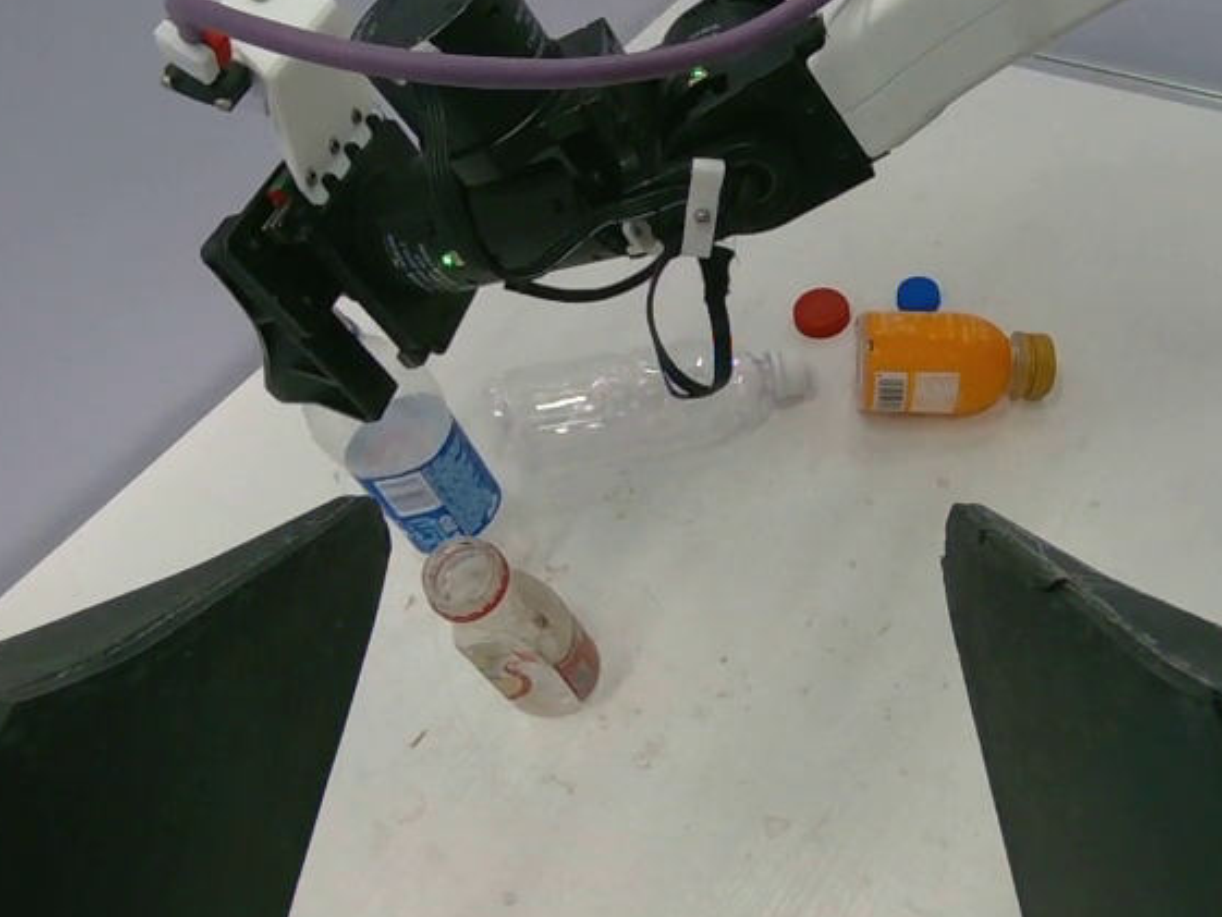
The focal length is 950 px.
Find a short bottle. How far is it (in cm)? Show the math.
Pixel: (408, 454)
Endpoints: (364, 487), (448, 408)
Apparent size = sqrt((448 - 364)^2 + (487 - 408)^2) = 115 px
Physical size ≈ 5.9 cm
Depth = focal length * physical size / apparent size = 950 * 5.9 / 115 = 48.7 cm
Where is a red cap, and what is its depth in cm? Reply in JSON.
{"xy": [824, 314], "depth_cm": 67.7}
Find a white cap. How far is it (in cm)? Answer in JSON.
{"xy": [791, 380], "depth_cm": 64.9}
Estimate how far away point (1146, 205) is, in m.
0.684
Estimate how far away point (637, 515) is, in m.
0.611
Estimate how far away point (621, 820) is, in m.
0.497
